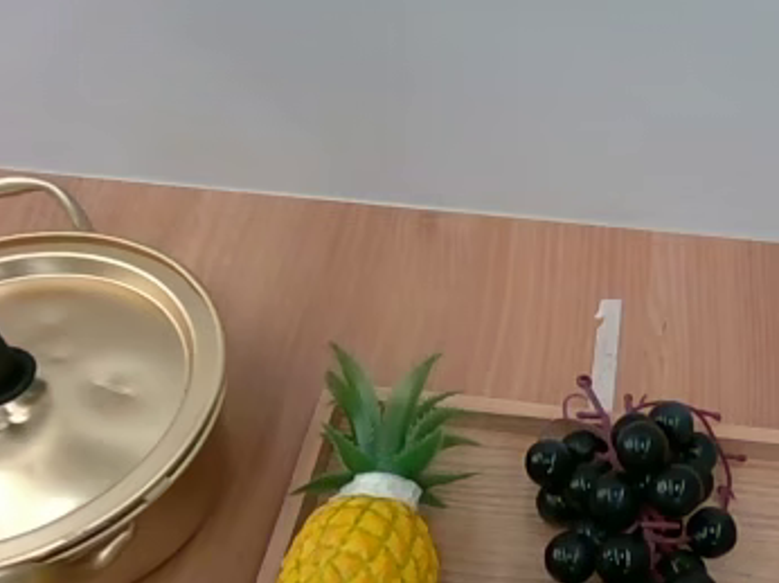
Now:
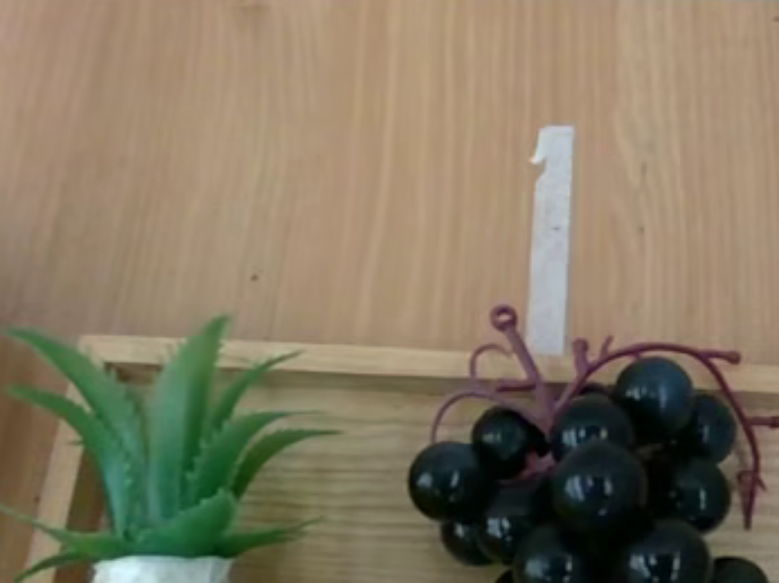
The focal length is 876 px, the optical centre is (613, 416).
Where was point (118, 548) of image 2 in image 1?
[368, 465]
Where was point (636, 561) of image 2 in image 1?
[660, 485]
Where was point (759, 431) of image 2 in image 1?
[731, 464]
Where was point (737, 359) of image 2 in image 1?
[719, 418]
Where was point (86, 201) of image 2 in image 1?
[318, 320]
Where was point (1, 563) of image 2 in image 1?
[247, 517]
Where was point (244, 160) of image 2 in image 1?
[418, 305]
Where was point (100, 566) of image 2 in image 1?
[355, 476]
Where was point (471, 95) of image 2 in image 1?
[560, 280]
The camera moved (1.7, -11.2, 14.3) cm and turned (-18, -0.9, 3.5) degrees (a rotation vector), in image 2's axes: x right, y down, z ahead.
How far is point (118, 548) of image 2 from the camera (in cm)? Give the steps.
Same point in image 1: (368, 465)
Lens distortion: small
With the camera's turn undone = (368, 465) rotated by (18, 0.9, -3.5) degrees = (371, 200)
Disparity in y = 200 − 548 = -348 px
Pixels from centre = 200 − 416 = -216 px
Depth = (focal length × move down − pixels from centre × move ahead) ÷ disparity = (876 × (-11.2) − (-216) × 14.3) ÷ (-348) = (-9811.2 − (-3088.8)) ÷ (-348) = -6722.4 ÷ (-348) = 19.3 cm
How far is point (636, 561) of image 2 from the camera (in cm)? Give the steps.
Same point in image 1: (660, 485)
Lens distortion: small
With the camera's turn undone = (660, 485) rotated by (18, 0.9, -3.5) degrees = (671, 202)
Disparity in y = 202 − 561 = -359 px
Pixels from centre = 202 − 416 = -214 px
Depth = (focal length × move down − pixels from centre × move ahead) ÷ disparity = (876 × (-11.2) − (-214) × 14.3) ÷ (-359) = (-9811.2 − (-3060.2)) ÷ (-359) = -6751 ÷ (-359) = 18.8 cm
